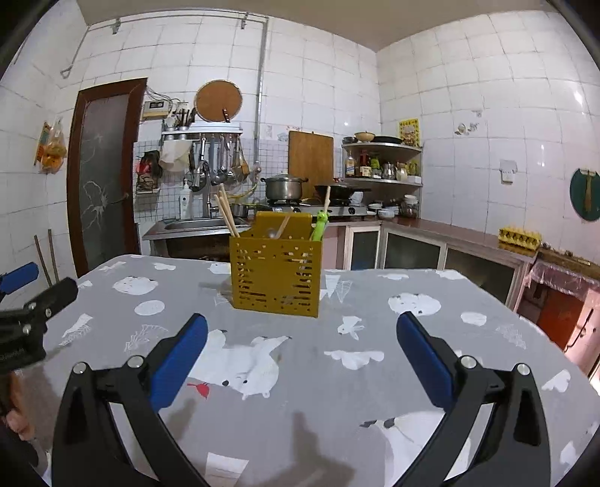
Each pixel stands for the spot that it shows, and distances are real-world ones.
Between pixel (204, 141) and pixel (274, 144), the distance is 55.8 cm.
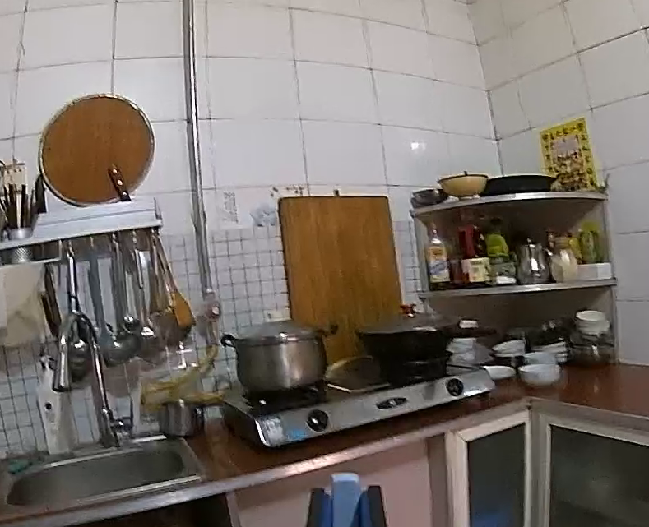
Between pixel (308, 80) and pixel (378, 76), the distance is 31.8 cm.
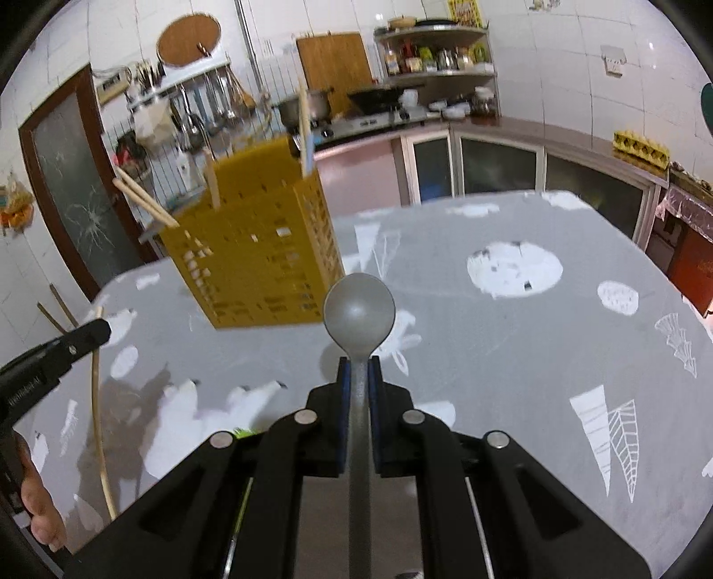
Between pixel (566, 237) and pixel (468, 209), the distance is 14.8 cm.
